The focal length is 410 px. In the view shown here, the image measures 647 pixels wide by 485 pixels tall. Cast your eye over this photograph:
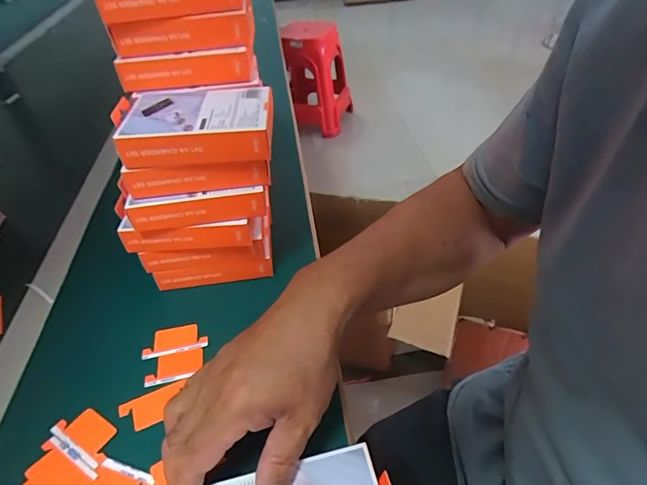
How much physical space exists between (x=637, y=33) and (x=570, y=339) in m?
0.191

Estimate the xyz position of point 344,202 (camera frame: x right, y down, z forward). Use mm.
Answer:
(59, -114, 1175)

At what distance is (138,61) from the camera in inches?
15.58

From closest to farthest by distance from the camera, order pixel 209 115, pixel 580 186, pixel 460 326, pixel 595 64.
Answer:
pixel 595 64
pixel 580 186
pixel 209 115
pixel 460 326

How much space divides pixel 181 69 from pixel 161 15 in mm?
48

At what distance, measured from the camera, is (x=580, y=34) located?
25.6 centimetres

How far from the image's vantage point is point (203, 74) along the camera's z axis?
1.318 ft

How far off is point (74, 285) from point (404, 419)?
429 millimetres

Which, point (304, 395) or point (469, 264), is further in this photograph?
point (469, 264)

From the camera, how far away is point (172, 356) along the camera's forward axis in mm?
396

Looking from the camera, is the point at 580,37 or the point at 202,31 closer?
the point at 580,37

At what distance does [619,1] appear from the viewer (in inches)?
9.07

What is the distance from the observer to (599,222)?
0.263m

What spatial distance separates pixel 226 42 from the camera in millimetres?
392

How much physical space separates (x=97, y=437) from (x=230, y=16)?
38.3cm

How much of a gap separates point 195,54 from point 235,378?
304 mm

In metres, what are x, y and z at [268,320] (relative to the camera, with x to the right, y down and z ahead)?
(-0.040, 0.057, 0.302)

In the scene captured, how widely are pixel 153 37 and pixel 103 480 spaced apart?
0.378 metres

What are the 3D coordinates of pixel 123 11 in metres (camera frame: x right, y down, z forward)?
(-0.176, -0.203, 0.364)

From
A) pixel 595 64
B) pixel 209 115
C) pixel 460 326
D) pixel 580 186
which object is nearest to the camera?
pixel 595 64

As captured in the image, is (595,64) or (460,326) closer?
(595,64)

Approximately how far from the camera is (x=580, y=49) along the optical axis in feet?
0.841

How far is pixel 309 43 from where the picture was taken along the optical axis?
2045mm
